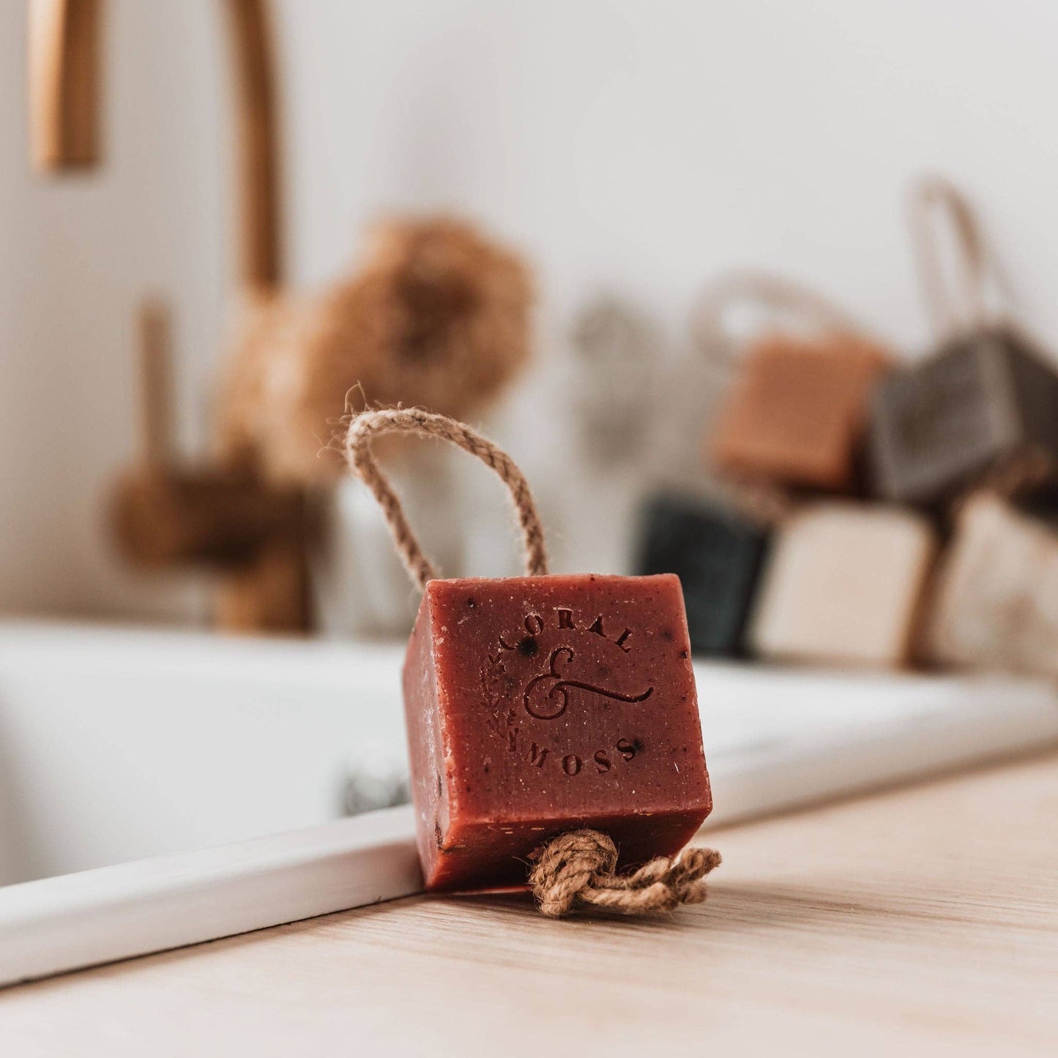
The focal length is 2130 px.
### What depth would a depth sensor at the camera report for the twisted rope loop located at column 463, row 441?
18.2 inches

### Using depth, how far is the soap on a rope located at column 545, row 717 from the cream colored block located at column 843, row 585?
15.0 inches

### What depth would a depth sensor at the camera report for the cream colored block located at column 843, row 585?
31.7 inches

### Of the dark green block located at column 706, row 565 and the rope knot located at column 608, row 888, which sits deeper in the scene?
the dark green block

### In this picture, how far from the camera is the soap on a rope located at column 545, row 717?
17.4 inches

